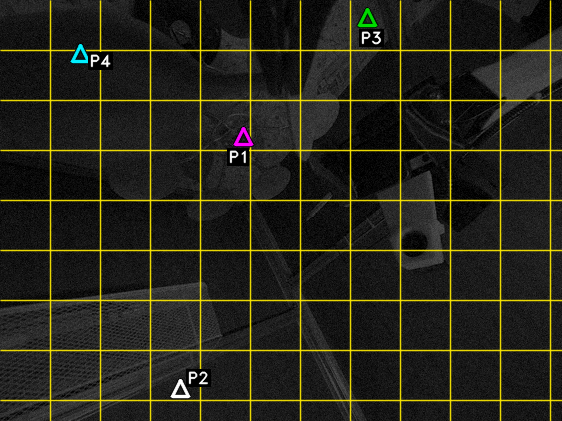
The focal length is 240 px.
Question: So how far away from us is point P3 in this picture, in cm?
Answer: 61.9 centimeters

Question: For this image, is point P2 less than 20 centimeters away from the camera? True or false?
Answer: false

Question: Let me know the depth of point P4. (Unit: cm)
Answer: 11.1 centimeters

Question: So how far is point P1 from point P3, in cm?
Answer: 55.7 centimeters

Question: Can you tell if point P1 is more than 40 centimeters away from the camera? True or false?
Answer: false

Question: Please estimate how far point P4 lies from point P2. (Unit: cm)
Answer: 52.8 centimeters

